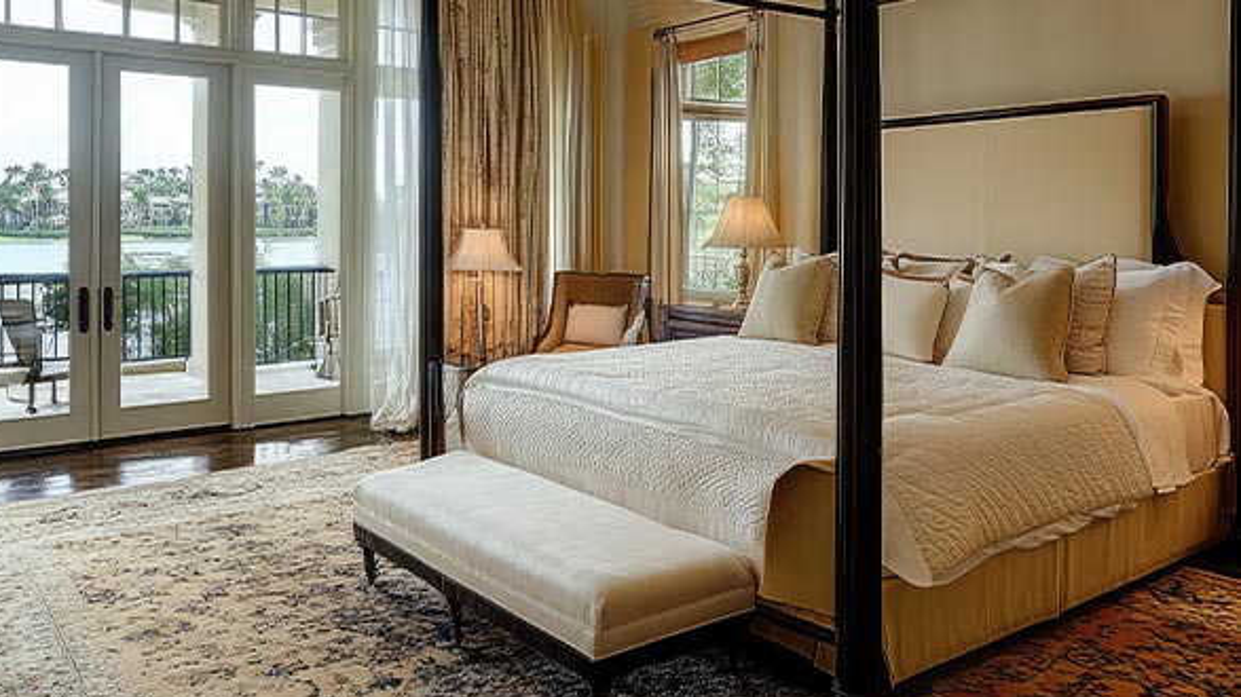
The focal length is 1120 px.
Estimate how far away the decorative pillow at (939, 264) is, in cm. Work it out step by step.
Edge pixels: (894, 262), (971, 270)
Physical span ~ 35.5 cm
Span in the image = sqrt((971 - 894)**2 + (270 - 262)**2) = 77 px
Distance = focal length * physical span / span in the image = 1120 * 35.5 / 77 = 516.4 cm
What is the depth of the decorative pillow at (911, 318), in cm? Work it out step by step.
Edge pixels: (915, 279), (915, 361)
Physical span ~ 34.9 cm
Span in the image = 361 - 279 = 82 px
Distance = focal length * physical span / span in the image = 1120 * 34.9 / 82 = 476.7 cm
